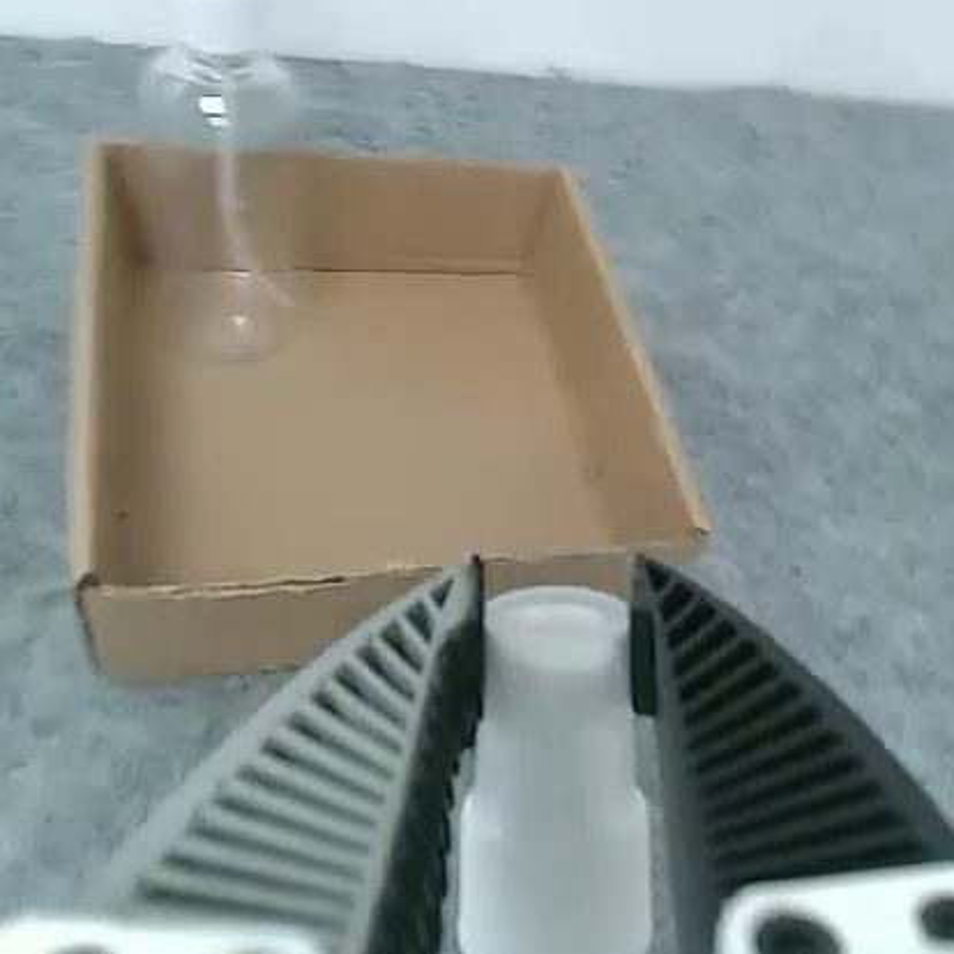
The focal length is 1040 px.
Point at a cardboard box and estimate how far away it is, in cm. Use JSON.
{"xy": [459, 402], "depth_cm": 37.0}
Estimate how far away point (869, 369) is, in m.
0.445
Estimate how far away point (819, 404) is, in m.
0.422
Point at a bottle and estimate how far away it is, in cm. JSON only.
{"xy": [220, 102], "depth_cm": 27.2}
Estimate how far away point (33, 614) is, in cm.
28.2
